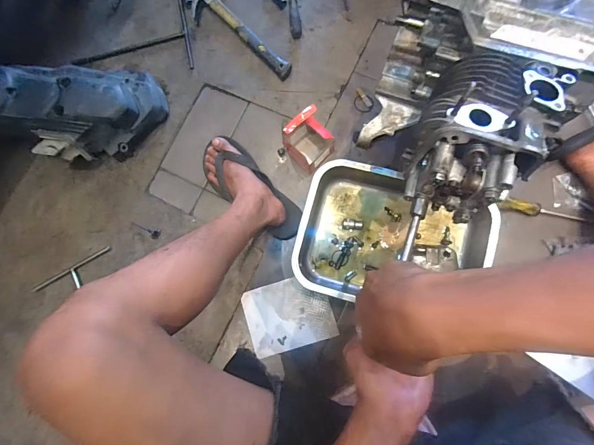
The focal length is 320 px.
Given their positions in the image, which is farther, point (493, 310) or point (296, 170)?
point (296, 170)

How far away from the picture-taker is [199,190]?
2.389 ft

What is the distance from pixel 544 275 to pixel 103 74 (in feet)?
2.784

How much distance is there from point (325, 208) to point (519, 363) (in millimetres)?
473

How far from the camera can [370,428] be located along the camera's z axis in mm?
309

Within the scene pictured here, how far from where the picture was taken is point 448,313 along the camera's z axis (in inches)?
7.28

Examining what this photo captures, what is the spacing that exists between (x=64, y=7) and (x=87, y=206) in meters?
0.508

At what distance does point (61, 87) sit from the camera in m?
0.651

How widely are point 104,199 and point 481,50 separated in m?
0.732

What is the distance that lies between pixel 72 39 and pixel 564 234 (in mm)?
1212

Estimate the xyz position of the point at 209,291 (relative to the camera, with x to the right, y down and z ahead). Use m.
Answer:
(-0.121, 0.094, 0.436)

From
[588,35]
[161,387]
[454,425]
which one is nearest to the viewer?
[161,387]

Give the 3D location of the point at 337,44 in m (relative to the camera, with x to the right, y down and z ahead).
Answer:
(0.094, -0.422, 0.748)

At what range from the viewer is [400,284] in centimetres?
22.6

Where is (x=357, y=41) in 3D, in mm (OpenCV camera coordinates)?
(140, -426, 745)

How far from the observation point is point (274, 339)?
2.200 ft

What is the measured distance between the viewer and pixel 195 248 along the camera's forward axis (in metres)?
0.426

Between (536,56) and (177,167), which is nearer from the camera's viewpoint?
(536,56)

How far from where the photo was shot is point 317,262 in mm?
684

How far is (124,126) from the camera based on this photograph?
2.246 ft

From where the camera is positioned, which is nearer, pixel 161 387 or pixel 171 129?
pixel 161 387

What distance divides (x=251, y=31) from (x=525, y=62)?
621 mm

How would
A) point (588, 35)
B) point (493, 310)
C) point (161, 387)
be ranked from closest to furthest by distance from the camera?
point (493, 310) < point (161, 387) < point (588, 35)
